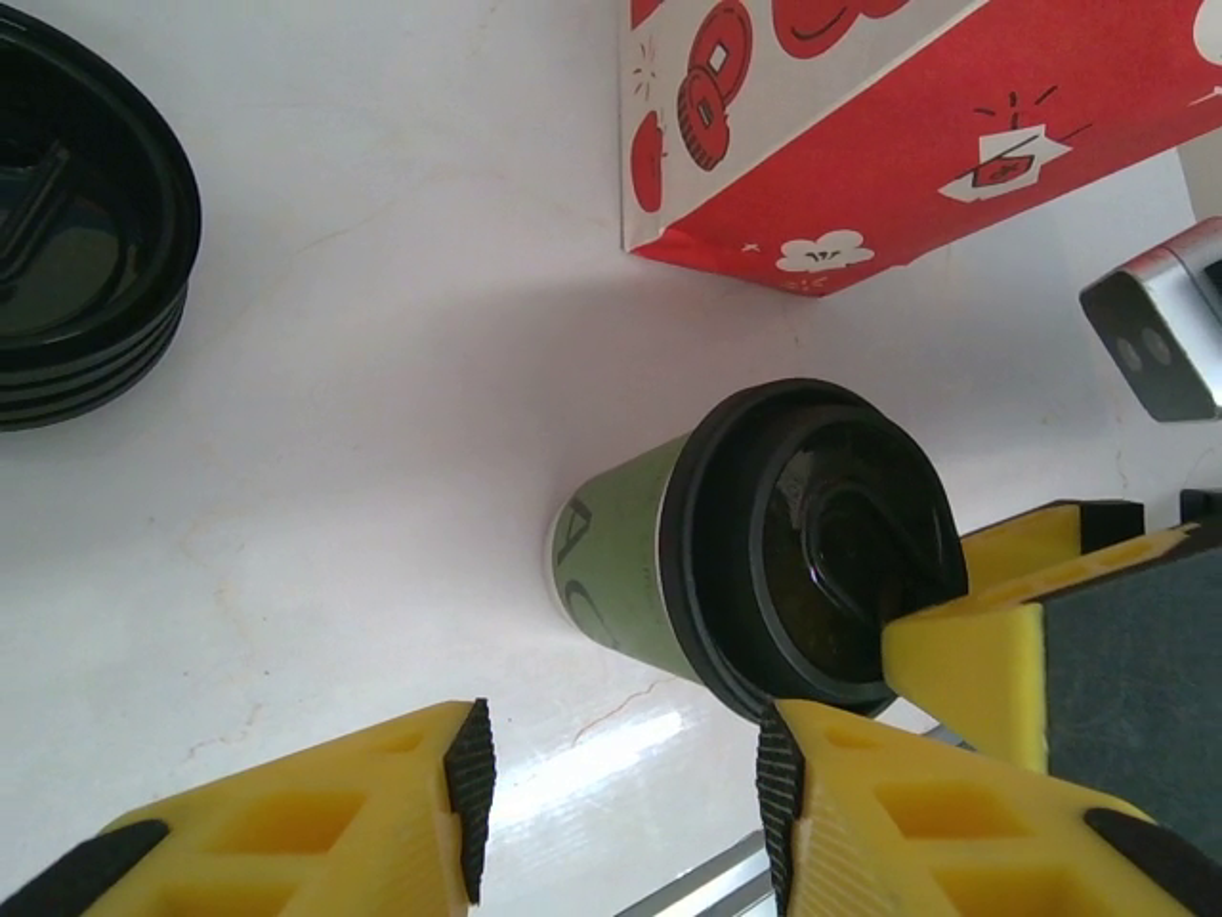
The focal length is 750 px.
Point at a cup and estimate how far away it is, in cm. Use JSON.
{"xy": [745, 558], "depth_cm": 15.8}
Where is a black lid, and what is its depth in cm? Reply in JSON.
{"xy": [100, 195], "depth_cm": 18.4}
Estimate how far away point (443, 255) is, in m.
0.27
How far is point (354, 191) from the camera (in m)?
0.26
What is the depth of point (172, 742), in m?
0.21
